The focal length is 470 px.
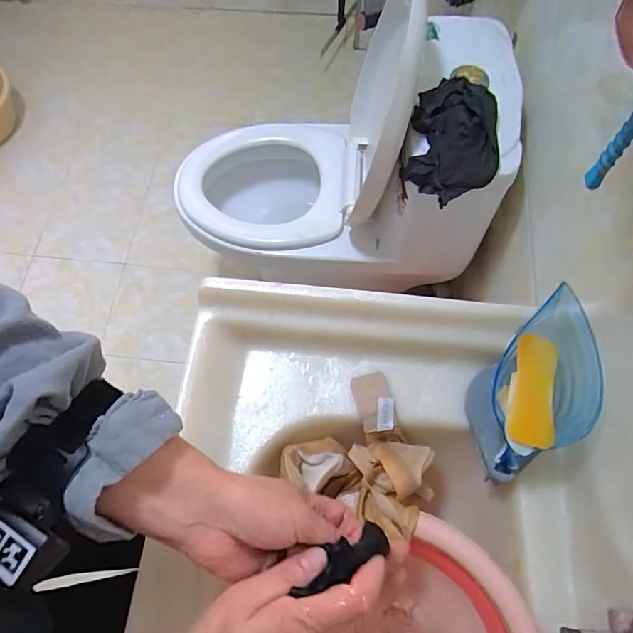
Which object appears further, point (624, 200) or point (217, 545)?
point (624, 200)

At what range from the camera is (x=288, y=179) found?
1.26 metres

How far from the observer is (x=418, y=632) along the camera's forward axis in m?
0.49

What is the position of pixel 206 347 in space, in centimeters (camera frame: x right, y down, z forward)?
(-11.6, 3.3, 49.8)

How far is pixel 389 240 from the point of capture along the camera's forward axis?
1.02 meters

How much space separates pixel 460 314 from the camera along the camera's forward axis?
476 millimetres

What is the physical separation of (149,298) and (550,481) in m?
1.22

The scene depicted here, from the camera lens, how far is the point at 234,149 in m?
1.19

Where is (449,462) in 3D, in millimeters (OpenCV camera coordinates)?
(146, 160, 516)

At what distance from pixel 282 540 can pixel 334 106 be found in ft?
5.56

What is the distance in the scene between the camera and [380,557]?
12.16 inches

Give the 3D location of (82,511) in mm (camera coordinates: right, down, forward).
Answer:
(-130, 108, 261)

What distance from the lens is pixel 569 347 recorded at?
0.44 metres

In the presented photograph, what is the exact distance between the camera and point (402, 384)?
0.51 metres

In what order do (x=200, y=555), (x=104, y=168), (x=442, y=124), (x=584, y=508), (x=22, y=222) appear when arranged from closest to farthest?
1. (x=200, y=555)
2. (x=584, y=508)
3. (x=442, y=124)
4. (x=22, y=222)
5. (x=104, y=168)

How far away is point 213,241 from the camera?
1064mm

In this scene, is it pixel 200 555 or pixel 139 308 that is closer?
pixel 200 555

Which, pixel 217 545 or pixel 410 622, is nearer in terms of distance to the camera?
pixel 217 545

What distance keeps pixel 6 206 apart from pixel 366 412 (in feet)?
5.22

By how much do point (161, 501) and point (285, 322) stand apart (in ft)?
0.80

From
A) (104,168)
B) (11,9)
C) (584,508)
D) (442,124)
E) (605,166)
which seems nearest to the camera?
(605,166)

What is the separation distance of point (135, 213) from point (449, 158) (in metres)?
1.19
